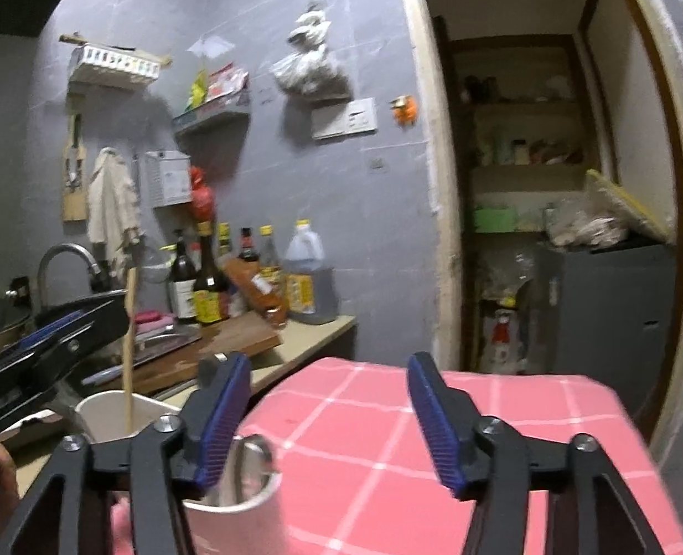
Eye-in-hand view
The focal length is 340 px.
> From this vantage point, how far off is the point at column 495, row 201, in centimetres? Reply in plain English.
Relative to the camera, the point at column 495, row 201 sits at a depth of 185.9 centimetres.
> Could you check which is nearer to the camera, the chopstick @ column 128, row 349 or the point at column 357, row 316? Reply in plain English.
In the depth comparison of the chopstick @ column 128, row 349 and the point at column 357, row 316, the closer one is the chopstick @ column 128, row 349.
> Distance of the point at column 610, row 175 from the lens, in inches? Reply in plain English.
The depth of the point at column 610, row 175 is 54.3 inches.
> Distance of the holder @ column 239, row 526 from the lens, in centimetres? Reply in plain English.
The estimated depth of the holder @ column 239, row 526 from the camera is 12.8 centimetres.
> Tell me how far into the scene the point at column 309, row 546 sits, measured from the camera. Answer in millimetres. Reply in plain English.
Looking through the camera, the point at column 309, row 546 is about 209 millimetres away.
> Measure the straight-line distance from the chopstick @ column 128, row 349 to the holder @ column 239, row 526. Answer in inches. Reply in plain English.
Taking depth into account, the chopstick @ column 128, row 349 and the holder @ column 239, row 526 are 6.8 inches apart.
